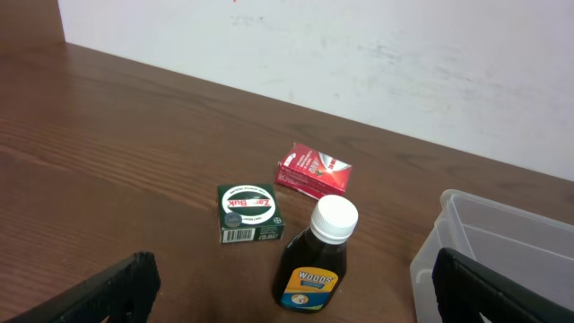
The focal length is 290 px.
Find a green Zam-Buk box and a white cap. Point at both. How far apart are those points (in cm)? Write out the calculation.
Green Zam-Buk box: at (249, 214), depth ≈ 29.3 cm
White cap: at (335, 214), depth ≈ 19.5 cm
Gap across the image ≈ 7.3 cm
Depth gap = 29.3 - 19.5 = 9.8 cm
Total distance = sqrt(gap across the image^2 + depth gap^2) = sqrt(7.3^2 + 9.8^2) = 12.2 cm
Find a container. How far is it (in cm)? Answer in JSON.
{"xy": [517, 241], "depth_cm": 30.6}
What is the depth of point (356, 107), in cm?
58.0
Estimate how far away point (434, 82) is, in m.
0.529
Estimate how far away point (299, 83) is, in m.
0.571
